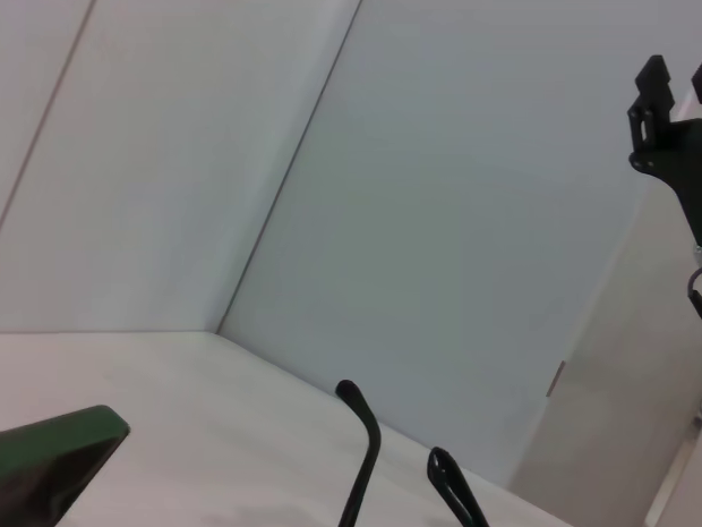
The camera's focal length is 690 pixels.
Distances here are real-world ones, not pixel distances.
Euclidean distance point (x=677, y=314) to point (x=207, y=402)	134.1 cm
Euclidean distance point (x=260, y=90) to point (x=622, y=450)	130.8 cm
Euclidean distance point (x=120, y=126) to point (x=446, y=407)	45.4 cm
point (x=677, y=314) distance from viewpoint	160.9 cm
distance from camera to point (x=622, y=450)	160.9 cm
